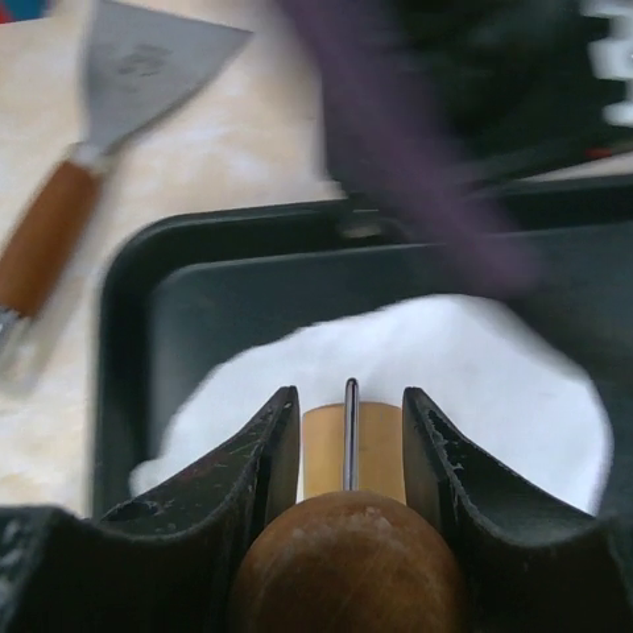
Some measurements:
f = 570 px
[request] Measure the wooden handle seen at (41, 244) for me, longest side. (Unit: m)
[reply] 0.073 meters
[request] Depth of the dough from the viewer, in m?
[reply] 0.251 meters
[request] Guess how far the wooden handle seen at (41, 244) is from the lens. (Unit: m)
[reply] 0.257 meters
